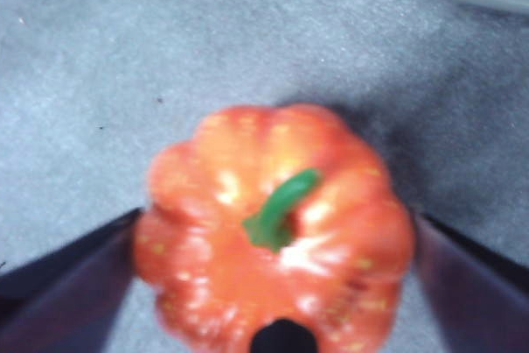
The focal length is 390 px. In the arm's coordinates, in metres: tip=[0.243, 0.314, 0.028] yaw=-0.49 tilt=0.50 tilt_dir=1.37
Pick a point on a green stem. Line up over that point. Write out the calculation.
Green stem: pixel (267, 229)
Where the gripper would land: (276, 217)
Error right in the picture ≈ 0.004 m
Error up in the picture ≈ 0.001 m
Picture right, in the arm's axes = (cos(yaw), sin(yaw)) = (cos(-0.49), sin(-0.49)) = (0.882, -0.471)
Picture up, in the arm's axes = (-sin(yaw), cos(yaw)) = (0.471, 0.882)
Move = error right × picture right + error up × picture up = 0.004 × (0.882, -0.471) + 0.001 × (0.471, 0.882) = (0.004, -0.001) m
New position = tip + move = (0.243, 0.314) + (0.004, -0.001) = (0.247, 0.313) m
Length of the move = √(0.004² + (-0.001)²) = 0.004 m
Lined up before the move (within 0.02 m)? 0.004 < 0.02, so yes
